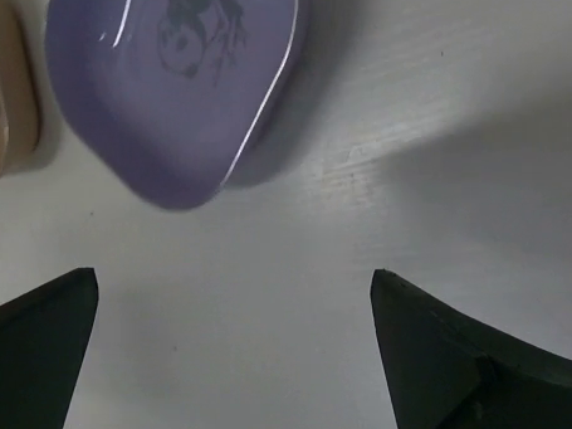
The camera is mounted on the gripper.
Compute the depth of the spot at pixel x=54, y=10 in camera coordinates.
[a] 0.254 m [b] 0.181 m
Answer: a
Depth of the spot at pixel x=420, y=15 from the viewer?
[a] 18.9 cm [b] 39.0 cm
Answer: a
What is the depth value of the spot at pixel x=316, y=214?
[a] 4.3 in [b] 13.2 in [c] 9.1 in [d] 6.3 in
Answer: c
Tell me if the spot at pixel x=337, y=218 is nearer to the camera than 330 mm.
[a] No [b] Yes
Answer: b
